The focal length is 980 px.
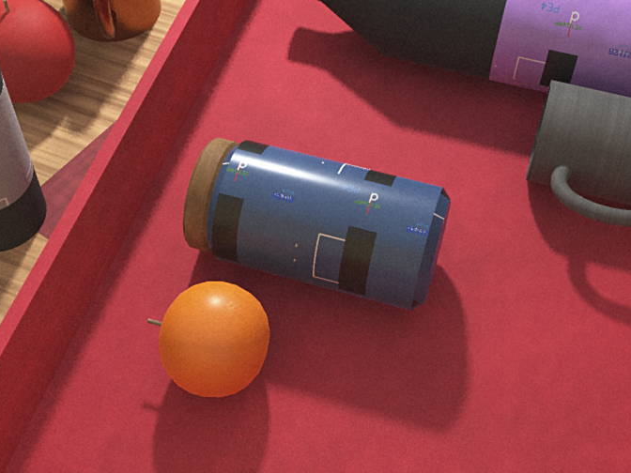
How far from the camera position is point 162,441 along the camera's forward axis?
54.5 centimetres

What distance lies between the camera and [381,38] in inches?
26.55

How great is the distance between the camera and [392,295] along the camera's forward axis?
558mm

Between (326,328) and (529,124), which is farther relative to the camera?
(529,124)

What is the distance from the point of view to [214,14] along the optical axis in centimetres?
68.8

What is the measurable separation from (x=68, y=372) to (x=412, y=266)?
208 millimetres

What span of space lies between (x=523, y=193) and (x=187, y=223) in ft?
0.745

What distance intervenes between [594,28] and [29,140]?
1.263 ft

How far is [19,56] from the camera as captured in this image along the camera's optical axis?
0.644m

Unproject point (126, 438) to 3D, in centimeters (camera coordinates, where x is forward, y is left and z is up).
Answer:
(54.6, 10.5, -11.2)

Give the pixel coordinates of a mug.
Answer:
[625, 155]

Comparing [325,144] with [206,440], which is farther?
[325,144]

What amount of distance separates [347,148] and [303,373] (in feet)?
0.571

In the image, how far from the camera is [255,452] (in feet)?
1.778

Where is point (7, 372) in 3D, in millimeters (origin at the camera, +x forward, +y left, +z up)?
(508, 159, -70)

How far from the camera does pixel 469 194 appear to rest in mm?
649

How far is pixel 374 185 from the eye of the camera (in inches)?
21.97

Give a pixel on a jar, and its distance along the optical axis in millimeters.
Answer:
(316,221), 550 millimeters

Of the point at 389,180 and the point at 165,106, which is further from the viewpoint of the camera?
the point at 165,106
